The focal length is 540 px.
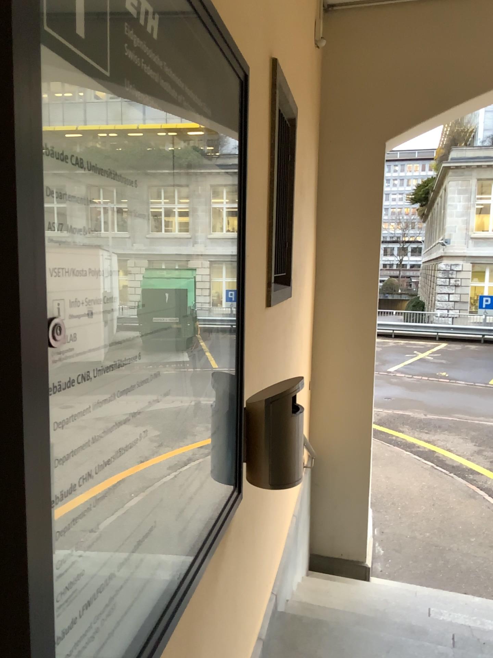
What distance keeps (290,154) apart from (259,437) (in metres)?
1.47

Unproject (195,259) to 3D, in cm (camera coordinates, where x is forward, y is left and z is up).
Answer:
(109, 10, 12)

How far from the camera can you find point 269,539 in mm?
2229

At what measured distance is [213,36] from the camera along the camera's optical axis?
3.65 ft

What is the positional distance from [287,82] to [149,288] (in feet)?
6.31

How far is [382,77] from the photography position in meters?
3.78

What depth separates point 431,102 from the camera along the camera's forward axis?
12.1 ft

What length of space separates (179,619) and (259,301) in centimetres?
108

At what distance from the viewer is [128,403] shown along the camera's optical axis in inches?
31.3

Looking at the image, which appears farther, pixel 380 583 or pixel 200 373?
pixel 380 583

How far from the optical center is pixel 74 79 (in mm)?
647

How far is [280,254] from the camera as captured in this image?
2477mm

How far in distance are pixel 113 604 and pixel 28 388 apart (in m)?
0.43

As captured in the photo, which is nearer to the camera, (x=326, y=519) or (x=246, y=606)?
(x=246, y=606)

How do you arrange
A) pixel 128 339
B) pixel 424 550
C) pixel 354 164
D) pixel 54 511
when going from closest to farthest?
pixel 54 511 → pixel 128 339 → pixel 354 164 → pixel 424 550

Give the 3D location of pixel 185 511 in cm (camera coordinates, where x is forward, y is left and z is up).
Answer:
(108, 12, -38)

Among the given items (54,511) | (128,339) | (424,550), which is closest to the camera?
(54,511)

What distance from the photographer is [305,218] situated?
2.81 meters

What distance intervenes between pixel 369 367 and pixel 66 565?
362cm

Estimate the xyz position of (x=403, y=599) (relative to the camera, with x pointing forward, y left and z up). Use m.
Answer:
(3.21, -0.93, -1.64)

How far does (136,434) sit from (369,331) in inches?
133

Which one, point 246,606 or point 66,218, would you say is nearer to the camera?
point 66,218

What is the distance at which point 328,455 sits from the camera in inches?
162
